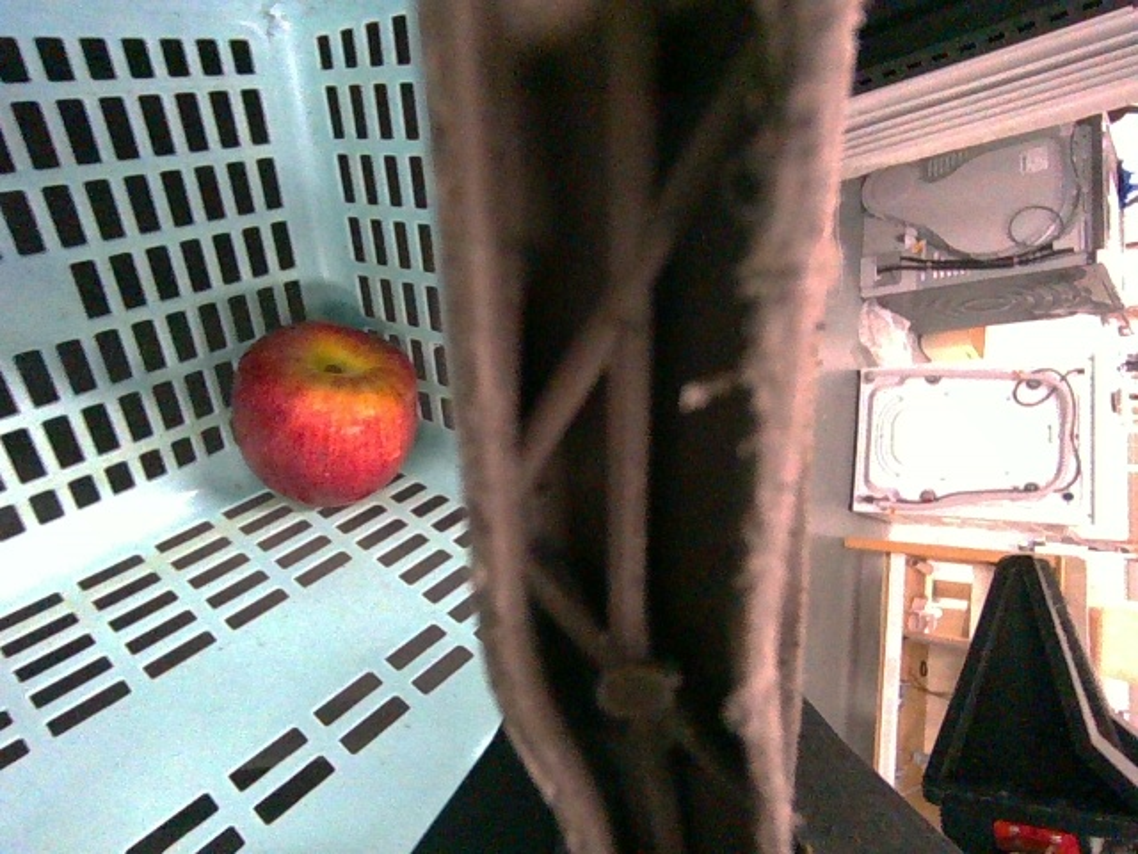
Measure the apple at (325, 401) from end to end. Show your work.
Actual size ≈ 7.6 cm
Edge pixels: (325, 322), (325, 506)
Size in pixels = 506 - 322 = 184 px
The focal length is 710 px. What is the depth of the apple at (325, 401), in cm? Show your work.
Depth = focal length · actual size / size in pixels = 710 · 7.6 / 184 = 29.3 cm
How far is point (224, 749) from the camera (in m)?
0.220
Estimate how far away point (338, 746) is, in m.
0.222
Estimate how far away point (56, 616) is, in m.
0.264
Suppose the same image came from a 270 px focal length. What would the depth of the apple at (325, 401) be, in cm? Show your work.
Depth = focal length · actual size / size in pixels = 270 · 7.6 / 184 = 11.2 cm
